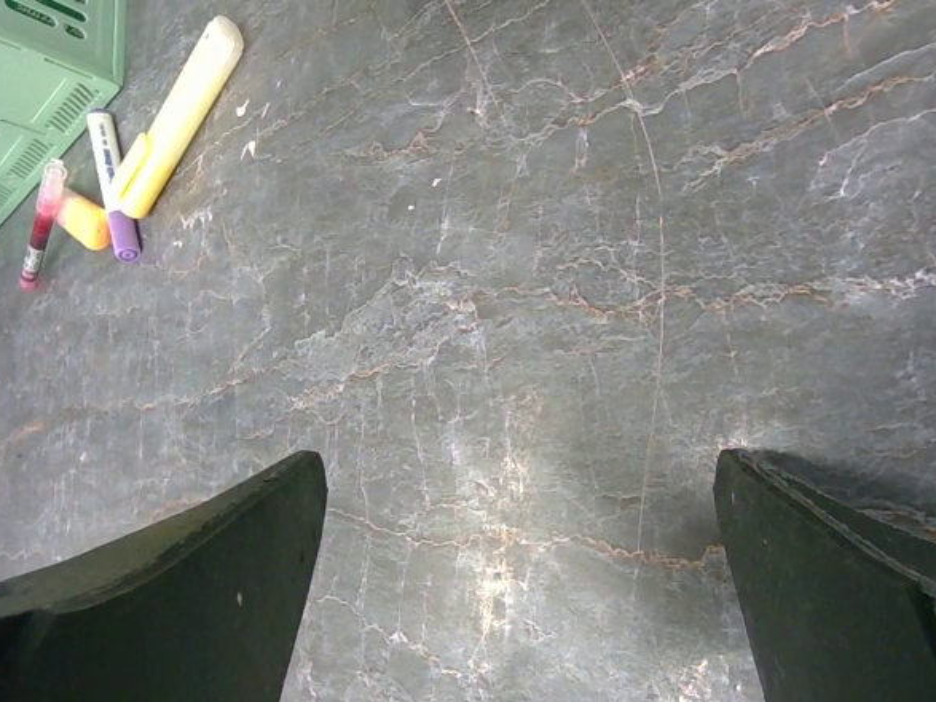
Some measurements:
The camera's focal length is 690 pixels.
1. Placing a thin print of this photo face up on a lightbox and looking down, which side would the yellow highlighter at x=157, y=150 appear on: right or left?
left
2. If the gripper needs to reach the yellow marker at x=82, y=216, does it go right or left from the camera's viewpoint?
left
